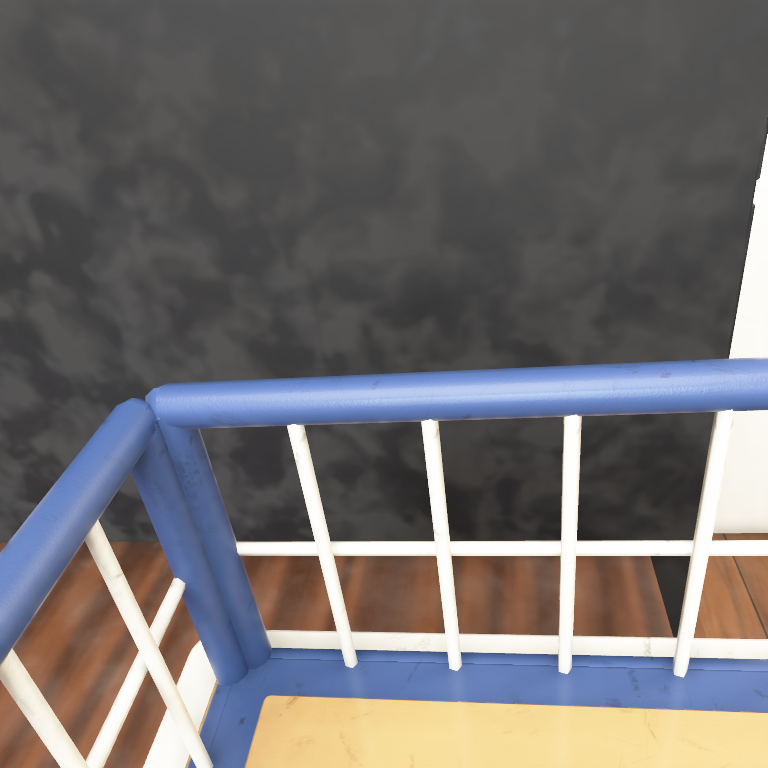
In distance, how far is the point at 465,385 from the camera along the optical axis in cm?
15.7

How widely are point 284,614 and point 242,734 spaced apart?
0.35 metres

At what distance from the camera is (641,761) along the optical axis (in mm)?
182

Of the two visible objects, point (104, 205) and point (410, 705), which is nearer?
point (410, 705)

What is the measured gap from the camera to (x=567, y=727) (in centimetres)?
19.2

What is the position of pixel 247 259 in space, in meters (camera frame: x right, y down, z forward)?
(-0.095, -0.087, 0.469)

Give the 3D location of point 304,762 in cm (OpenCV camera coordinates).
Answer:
(-2.3, 10.9, 19.3)

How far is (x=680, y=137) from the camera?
0.39m

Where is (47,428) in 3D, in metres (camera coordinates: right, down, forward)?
(-0.288, 0.038, 0.576)

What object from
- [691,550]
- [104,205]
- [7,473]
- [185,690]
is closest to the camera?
[691,550]

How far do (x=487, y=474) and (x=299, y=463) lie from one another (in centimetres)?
39.1

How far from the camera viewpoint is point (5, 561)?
0.12 metres

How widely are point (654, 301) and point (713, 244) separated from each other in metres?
0.05

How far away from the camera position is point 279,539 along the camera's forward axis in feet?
2.02

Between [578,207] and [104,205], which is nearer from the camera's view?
[578,207]

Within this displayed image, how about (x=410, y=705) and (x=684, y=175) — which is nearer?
(x=410, y=705)

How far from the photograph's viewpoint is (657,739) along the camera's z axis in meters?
0.19

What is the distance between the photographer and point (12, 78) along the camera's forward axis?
421 millimetres

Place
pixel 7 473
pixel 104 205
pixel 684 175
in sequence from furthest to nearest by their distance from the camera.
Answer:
pixel 7 473, pixel 104 205, pixel 684 175

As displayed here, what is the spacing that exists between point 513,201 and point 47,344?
37.1cm

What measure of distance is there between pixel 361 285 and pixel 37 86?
238 mm

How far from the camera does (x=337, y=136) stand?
417mm

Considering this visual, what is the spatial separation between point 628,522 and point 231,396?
0.47m
